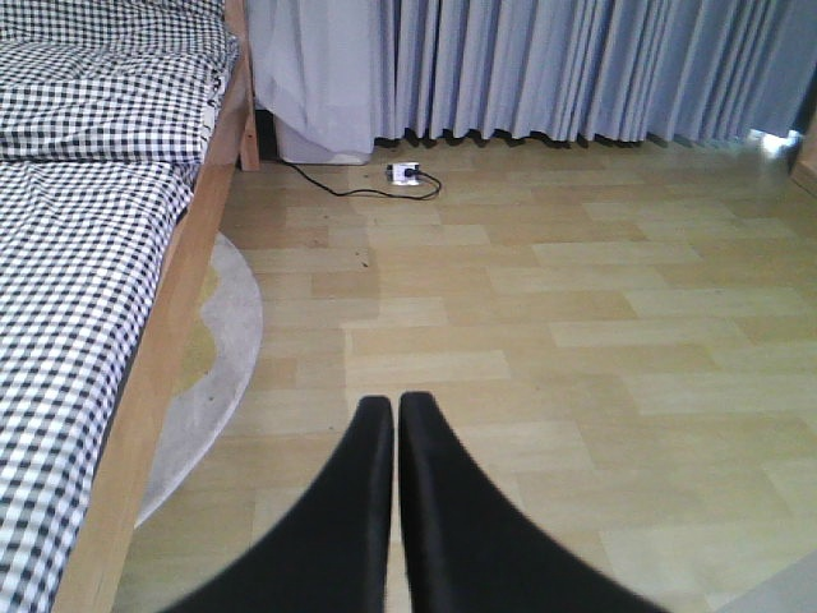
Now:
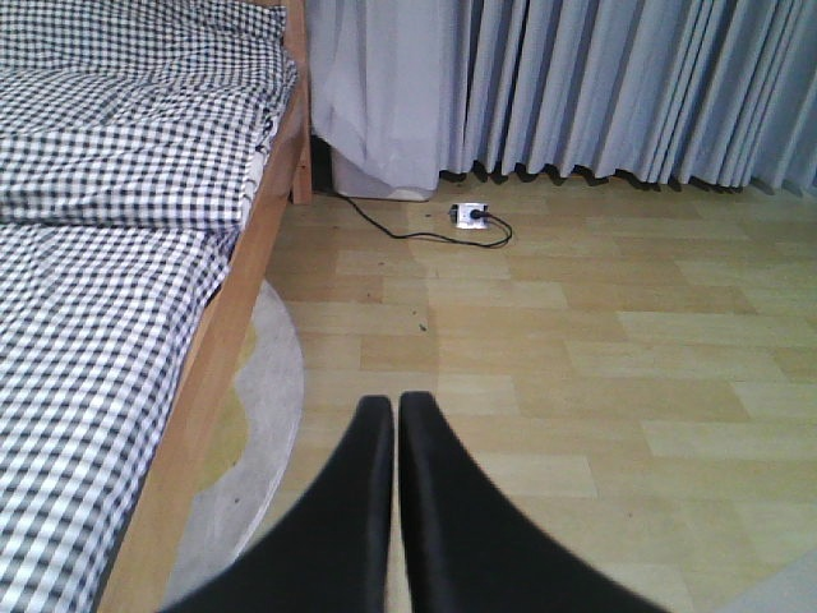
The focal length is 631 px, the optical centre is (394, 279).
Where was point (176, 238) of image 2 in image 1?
[147, 167]
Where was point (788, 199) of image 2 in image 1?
[678, 150]
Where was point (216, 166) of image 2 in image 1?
[176, 110]
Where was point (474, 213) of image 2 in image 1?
[407, 172]
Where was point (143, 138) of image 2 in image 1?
[112, 89]
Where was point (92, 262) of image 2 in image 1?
[79, 185]
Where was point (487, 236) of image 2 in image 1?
[419, 191]
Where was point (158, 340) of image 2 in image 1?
[143, 235]
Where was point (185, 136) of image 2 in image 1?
[148, 87]
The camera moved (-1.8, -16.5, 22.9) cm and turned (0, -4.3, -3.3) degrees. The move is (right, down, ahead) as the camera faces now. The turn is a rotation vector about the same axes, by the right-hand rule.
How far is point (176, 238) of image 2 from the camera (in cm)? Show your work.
In image 1: (147, 167)
Lens distortion: small
With the camera's turn undone = (147, 167) rotated by (0, 4.3, 3.3) degrees = (207, 158)
Parallax in y = 158 - 238 = -80 px
Pixels from centre = 158 - 279 = -121 px
Depth = (focal length * move down - pixels from centre * move ahead) / parallax = (631 * (-16.5) - (-121) * 22.9) / (-80) = (-10411.5 - (-2770.9)) / (-80) = -7640.6 / (-80) = 95.5 cm
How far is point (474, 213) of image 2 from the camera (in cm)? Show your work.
In image 1: (407, 172)
Lens distortion: small
With the camera's turn undone = (407, 172) rotated by (0, 4.3, 3.3) degrees = (461, 174)
Parallax in y = 174 - 213 = -39 px
Pixels from centre = 174 - 279 = -105 px
Depth = (focal length * move down - pixels from centre * move ahead) / parallax = (631 * (-16.5) - (-105) * 22.9) / (-39) = (-10411.5 - (-2404.5)) / (-39) = -8007 / (-39) = 205.3 cm
